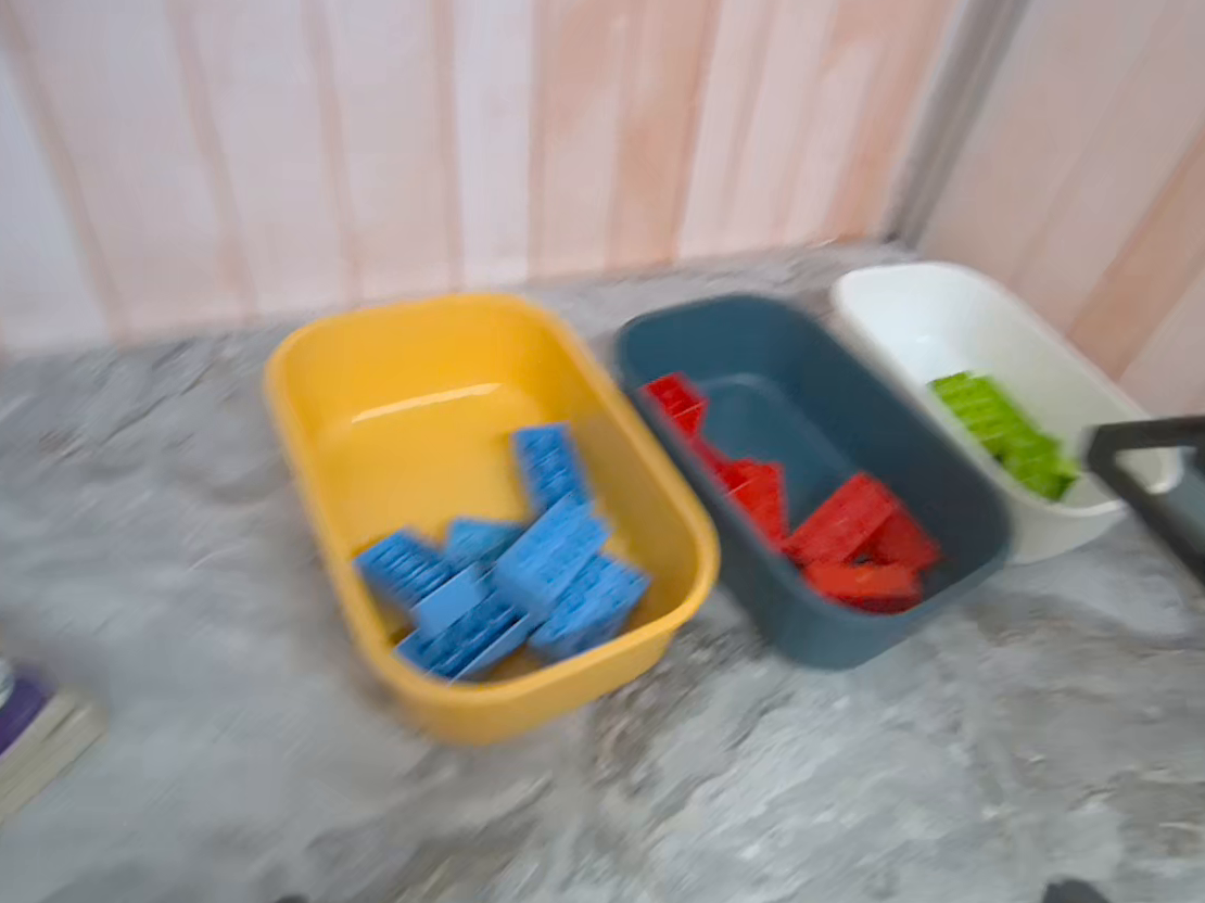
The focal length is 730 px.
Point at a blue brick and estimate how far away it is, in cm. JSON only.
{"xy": [543, 561], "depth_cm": 35.5}
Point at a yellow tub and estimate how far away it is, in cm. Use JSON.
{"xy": [398, 390], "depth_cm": 44.9}
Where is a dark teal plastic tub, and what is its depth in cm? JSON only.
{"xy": [797, 407], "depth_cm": 53.3}
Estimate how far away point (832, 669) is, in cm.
39.1
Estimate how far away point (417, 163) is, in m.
0.510
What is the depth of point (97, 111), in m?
0.405
